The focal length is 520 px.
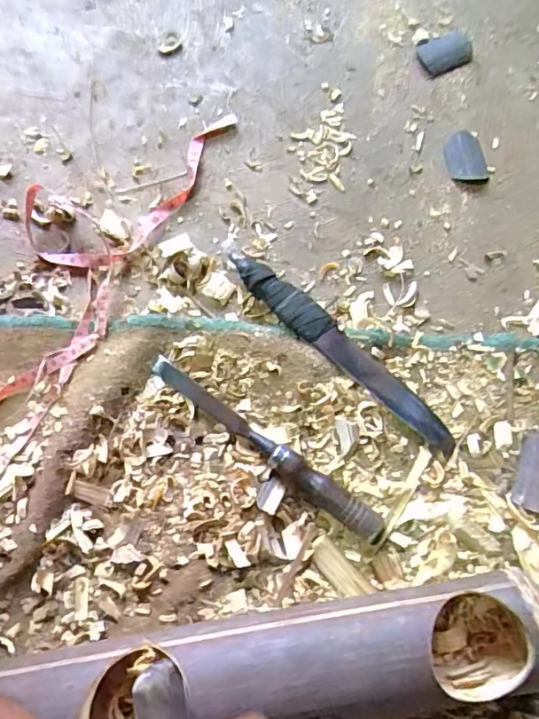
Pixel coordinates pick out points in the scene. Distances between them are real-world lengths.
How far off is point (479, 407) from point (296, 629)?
257mm

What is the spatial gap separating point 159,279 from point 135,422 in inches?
5.56

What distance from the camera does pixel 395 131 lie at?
572 millimetres

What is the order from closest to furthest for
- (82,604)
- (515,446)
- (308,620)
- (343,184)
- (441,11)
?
(308,620), (82,604), (515,446), (343,184), (441,11)

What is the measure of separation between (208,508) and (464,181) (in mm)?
422

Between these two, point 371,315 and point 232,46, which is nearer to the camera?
point 371,315

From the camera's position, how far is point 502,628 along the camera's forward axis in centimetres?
41.3

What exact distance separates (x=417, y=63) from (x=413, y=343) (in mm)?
342

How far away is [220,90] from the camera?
0.582 metres

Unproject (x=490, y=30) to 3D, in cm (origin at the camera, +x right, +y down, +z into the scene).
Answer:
(25.9, -38.4, 61.2)

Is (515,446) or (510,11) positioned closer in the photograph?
(515,446)

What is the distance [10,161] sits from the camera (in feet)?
1.774

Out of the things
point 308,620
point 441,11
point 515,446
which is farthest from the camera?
point 441,11

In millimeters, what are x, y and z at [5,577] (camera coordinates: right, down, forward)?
(-215, 177, 426)

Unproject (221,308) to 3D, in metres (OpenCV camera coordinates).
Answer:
(-0.047, -0.050, 0.512)

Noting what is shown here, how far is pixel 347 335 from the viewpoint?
1.631 ft

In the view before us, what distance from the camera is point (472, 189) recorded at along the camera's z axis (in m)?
0.554

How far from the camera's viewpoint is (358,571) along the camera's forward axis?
1.449 ft

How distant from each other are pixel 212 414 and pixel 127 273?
0.166 m

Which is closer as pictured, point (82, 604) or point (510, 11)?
point (82, 604)

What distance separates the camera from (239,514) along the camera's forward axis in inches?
17.80

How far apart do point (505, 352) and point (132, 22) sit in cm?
54.9

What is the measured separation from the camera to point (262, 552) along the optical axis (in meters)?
0.441
